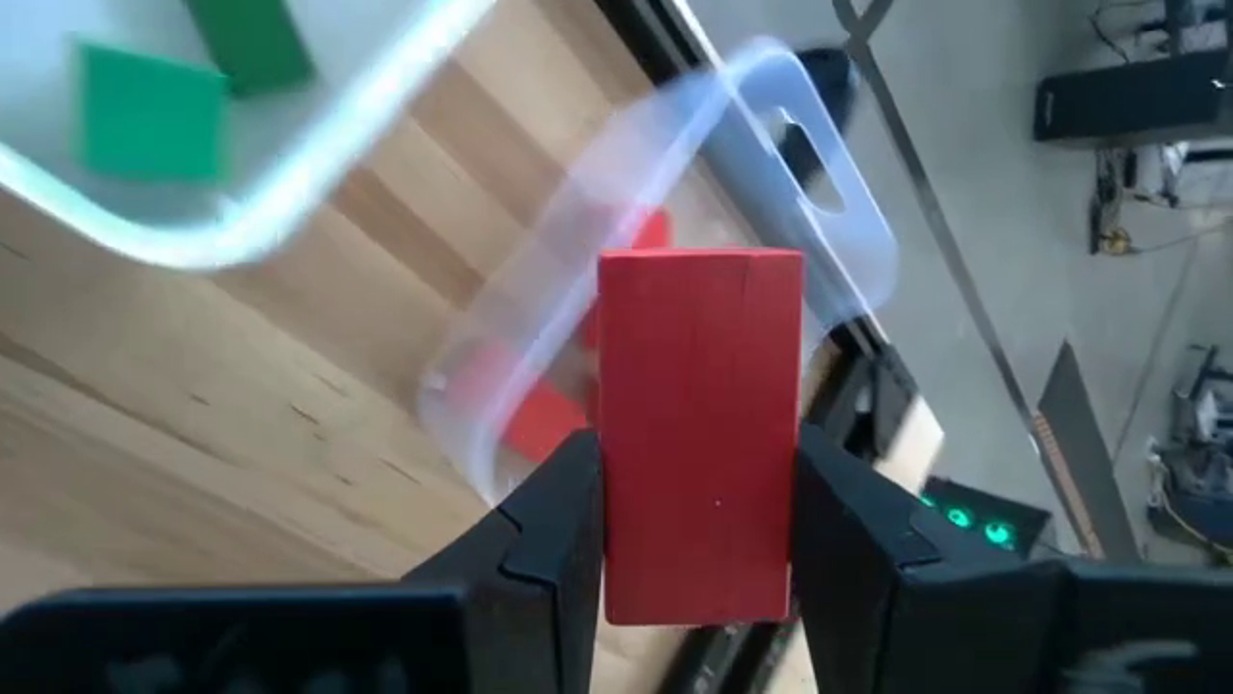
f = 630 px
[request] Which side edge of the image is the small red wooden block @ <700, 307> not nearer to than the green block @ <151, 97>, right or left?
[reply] left
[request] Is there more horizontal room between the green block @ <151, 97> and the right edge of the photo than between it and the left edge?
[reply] yes
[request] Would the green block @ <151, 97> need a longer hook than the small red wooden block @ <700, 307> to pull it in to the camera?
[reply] yes
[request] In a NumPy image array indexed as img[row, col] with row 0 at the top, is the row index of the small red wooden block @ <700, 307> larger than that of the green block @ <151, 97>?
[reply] yes
